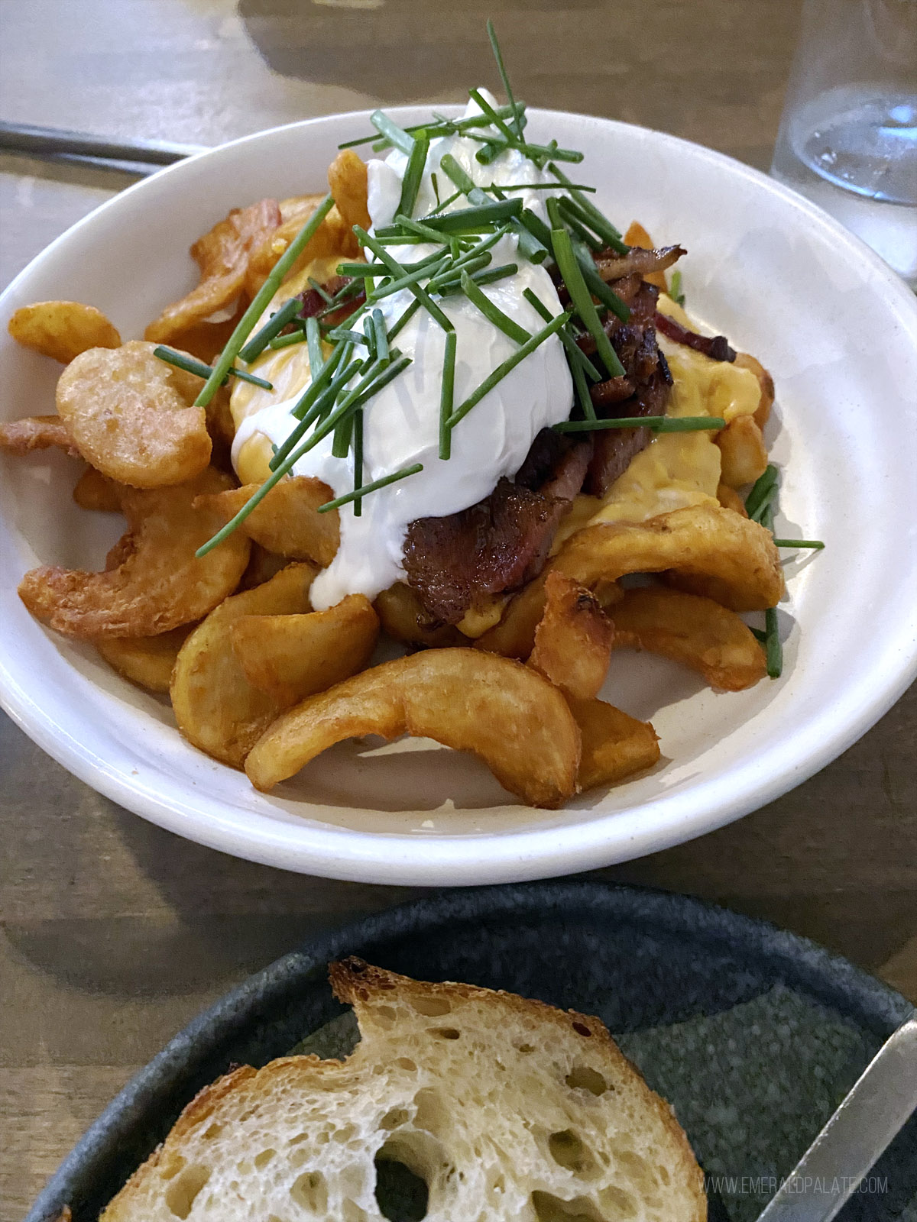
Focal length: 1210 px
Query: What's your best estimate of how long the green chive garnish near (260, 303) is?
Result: 2.3 inches
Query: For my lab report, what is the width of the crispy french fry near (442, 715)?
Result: 0.7 inches
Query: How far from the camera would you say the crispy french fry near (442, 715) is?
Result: 9.3 inches
